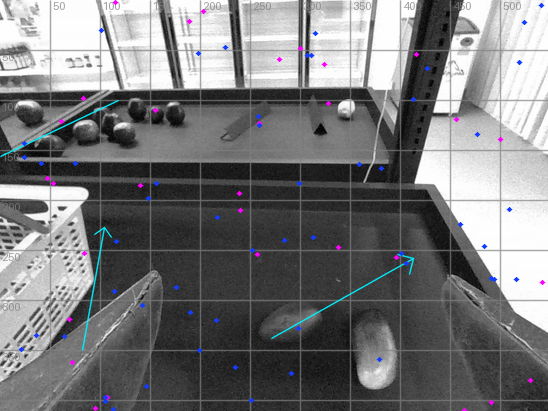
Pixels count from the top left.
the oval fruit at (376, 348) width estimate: 6.2 centimeters.
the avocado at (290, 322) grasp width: 5.4 centimeters.
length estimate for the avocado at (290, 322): 9.5 centimeters.
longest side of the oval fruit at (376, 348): 10.3 centimeters.
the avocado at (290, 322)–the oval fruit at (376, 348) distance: 12.5 centimeters.
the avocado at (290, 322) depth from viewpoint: 50.7 centimeters.
